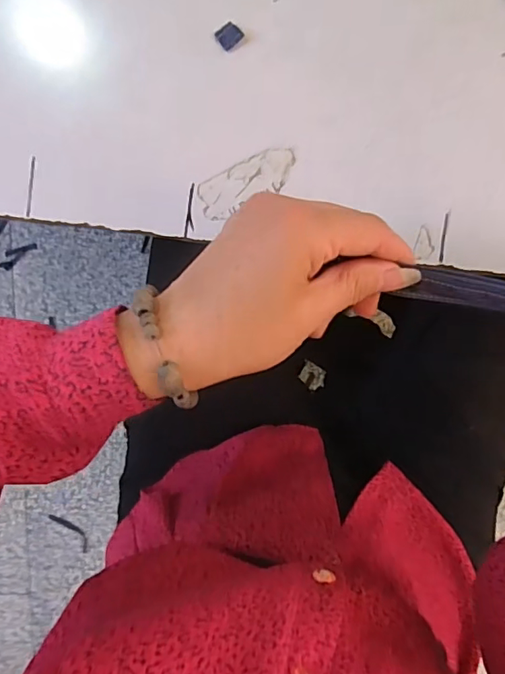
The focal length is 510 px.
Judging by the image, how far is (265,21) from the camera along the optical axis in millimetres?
274

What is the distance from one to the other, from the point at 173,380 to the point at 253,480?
26.2 cm

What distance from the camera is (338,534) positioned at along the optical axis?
41.2cm

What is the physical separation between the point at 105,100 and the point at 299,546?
0.332 metres

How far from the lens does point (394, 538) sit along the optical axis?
0.454m

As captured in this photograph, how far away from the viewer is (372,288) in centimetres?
24.2

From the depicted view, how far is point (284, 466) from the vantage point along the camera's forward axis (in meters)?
0.480

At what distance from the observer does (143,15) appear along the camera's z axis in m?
0.275

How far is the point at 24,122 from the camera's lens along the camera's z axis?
28.9 centimetres

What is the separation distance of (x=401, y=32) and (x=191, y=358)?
0.213 metres

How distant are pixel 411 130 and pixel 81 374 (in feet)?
0.707

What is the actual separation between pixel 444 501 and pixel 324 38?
1.410ft

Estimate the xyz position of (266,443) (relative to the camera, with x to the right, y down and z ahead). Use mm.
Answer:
(14, 100, 491)

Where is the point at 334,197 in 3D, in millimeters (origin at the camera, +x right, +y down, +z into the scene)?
(47, -80, 288)

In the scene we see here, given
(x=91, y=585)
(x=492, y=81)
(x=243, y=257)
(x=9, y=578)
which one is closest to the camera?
(x=243, y=257)

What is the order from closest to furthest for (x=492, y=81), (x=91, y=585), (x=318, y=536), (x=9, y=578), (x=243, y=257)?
(x=243, y=257), (x=492, y=81), (x=91, y=585), (x=318, y=536), (x=9, y=578)

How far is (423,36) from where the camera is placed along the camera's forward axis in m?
0.270

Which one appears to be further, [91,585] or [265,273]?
[91,585]

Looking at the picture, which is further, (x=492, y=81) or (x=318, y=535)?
(x=318, y=535)

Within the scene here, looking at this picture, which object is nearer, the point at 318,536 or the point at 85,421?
the point at 85,421

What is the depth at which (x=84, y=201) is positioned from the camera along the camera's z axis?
0.291m

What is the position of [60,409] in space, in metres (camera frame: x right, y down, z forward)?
(-0.079, 0.029, 0.218)

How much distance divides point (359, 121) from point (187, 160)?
0.325ft
